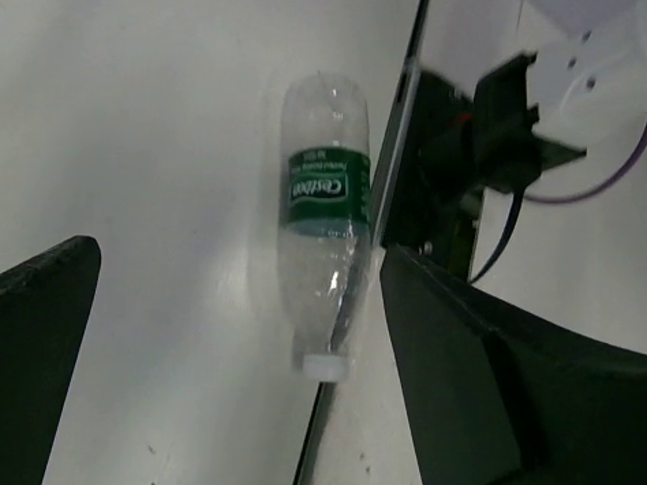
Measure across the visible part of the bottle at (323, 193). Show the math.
Physical span ≈ 24.0 cm
Edge pixels: (323, 74), (323, 381)
Span in pixels = 381 - 74 = 307 px
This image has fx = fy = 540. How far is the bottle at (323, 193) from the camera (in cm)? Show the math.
Depth = focal length · physical span / span in pixels = 540 · 24.0 / 307 = 42.2 cm
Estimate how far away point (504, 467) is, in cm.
7.7
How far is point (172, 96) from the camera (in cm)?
40.7
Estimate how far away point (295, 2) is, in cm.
48.9
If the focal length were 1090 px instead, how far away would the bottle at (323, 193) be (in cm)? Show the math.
Depth = focal length · physical span / span in pixels = 1090 · 24.0 / 307 = 85.2 cm
